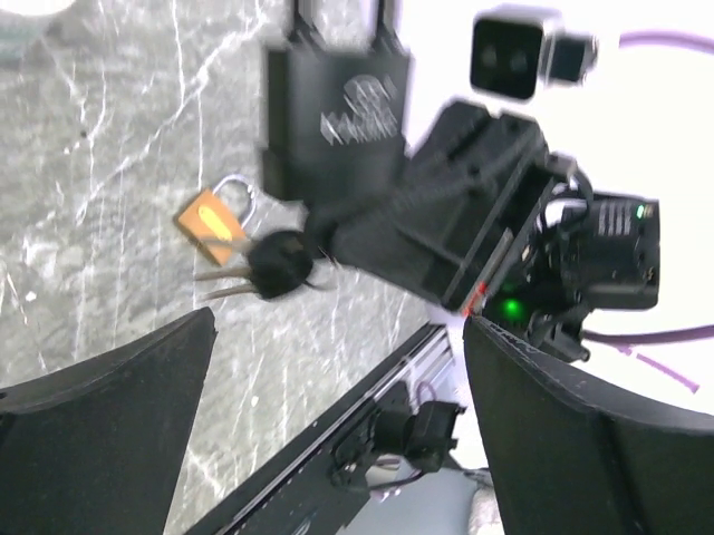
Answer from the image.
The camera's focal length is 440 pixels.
width of the small brass padlock near [206, 220] in scene (centimetres): 6
distant one of the key near [279, 266], the black padlock near [336, 100]: key
